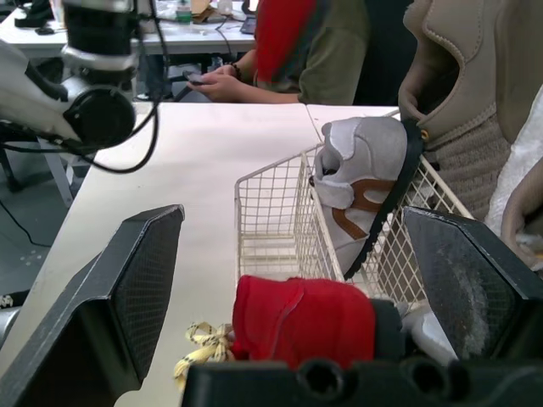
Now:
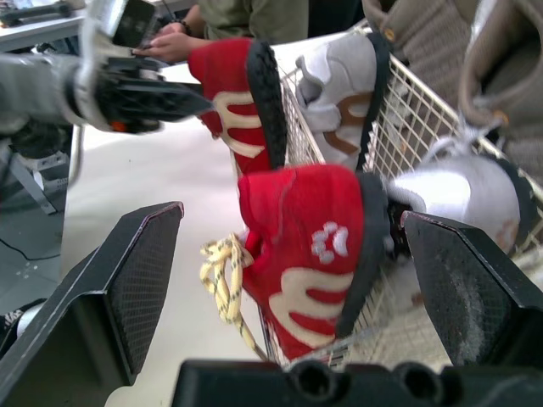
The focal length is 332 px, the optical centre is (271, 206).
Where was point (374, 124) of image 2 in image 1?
[390, 215]
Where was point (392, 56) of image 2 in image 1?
[422, 157]
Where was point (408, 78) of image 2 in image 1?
[437, 183]
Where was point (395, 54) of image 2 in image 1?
[426, 156]
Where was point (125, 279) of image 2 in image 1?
on the gripper
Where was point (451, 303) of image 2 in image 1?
on the gripper
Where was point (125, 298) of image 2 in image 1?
on the gripper
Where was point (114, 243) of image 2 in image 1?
on the gripper
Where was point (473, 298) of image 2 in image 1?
on the gripper
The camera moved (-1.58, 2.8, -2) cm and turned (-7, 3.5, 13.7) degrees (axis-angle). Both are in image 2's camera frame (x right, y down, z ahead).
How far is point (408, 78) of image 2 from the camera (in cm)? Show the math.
Same point in image 1: (437, 183)
Lens distortion: small
Without the rotation = (437, 183) rotated by (7, -3.5, -13.7) degrees = (401, 107)
Disparity in y = 107 - 78 = 29 px
Pixels from centre = 107 - 206 = -99 px
Depth = (focal length * move down - pixels from centre * move ahead) / disparity = (332 * 2.8 - (-99) * (-2)) / 29 = (929.6 - 198) / 29 = 731.6 / 29 = 25.2 cm
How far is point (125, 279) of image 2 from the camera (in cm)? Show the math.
Same point in image 1: it moves with the camera, so can't triangulate
Estimated depth ≈ 6.5 cm
